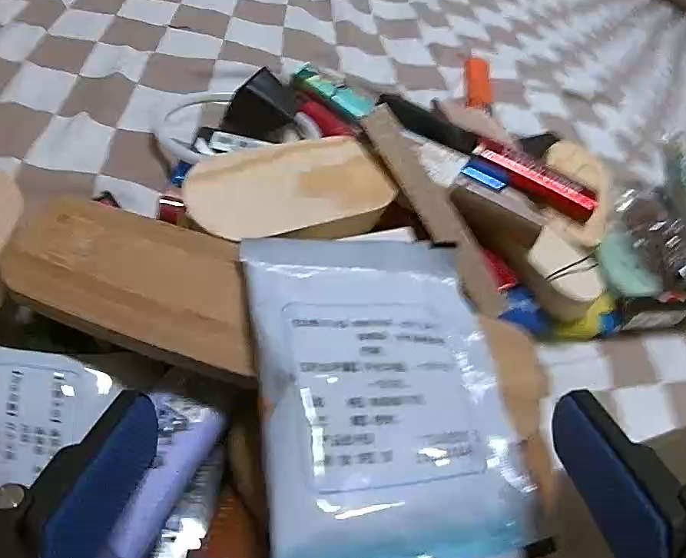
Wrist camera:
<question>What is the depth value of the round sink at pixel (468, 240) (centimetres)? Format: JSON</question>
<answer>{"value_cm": null}</answer>
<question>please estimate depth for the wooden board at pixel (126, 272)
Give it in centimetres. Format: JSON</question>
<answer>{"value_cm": 12.6}</answer>
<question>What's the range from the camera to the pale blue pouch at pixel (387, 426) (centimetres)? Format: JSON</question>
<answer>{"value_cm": 10.5}</answer>
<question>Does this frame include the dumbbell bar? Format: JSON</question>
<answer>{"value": false}</answer>
